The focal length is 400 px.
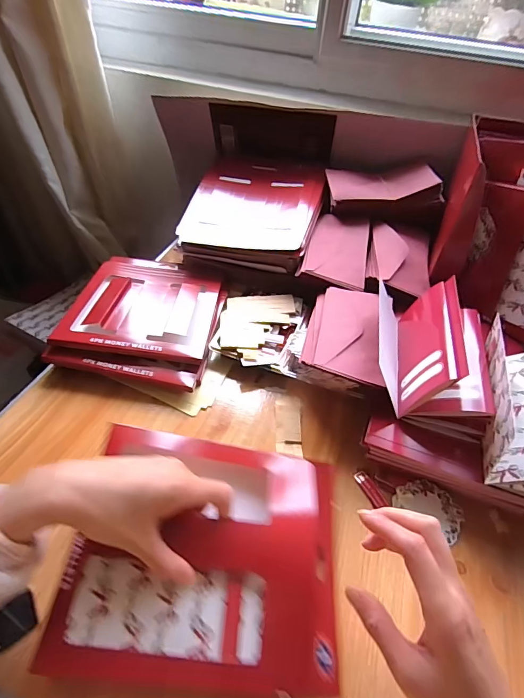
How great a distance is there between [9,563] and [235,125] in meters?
0.766

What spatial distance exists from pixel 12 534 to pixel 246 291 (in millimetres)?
456

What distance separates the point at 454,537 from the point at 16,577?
392mm

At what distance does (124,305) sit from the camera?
0.567 meters

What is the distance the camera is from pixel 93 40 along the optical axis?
0.726 meters

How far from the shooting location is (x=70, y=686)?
304 mm

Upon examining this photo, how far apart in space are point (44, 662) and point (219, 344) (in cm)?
35.9

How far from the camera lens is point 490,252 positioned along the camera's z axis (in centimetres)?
56.5

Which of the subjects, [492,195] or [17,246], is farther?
[17,246]

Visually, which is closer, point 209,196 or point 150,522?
point 150,522

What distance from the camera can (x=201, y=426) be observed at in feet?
1.577

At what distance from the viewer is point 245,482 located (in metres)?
0.378

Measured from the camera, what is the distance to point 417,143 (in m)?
0.708

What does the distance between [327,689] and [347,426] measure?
259mm

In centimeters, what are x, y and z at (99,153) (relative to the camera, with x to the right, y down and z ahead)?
(-35.4, -42.6, 86.5)

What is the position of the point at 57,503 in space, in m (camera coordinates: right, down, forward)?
(-0.143, 0.108, 0.278)

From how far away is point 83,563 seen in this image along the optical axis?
12.79 inches

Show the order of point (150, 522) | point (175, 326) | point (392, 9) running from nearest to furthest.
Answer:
point (150, 522) < point (175, 326) < point (392, 9)

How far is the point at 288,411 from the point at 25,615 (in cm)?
31.8

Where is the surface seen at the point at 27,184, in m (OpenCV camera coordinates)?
(-0.628, -0.443, 1.067)

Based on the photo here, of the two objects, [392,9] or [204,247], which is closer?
[204,247]

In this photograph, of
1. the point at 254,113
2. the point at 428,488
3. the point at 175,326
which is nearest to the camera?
the point at 428,488

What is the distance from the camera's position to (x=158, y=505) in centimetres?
30.6
